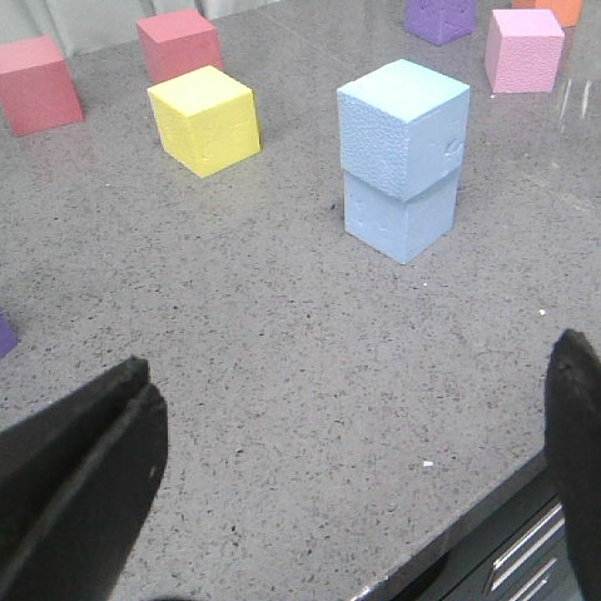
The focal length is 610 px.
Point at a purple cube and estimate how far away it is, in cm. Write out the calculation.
Location: (438, 21)
Edges: (405, 22), (475, 22)
Span in pixels = 475 - 405 = 70 px
Real span ~ 8.1 cm
Distance = focal length * real span / span in pixels = 610 * 8.1 / 70 = 70.6 cm
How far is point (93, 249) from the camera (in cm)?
45.4
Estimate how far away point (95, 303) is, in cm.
41.5
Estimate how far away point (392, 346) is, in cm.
38.9
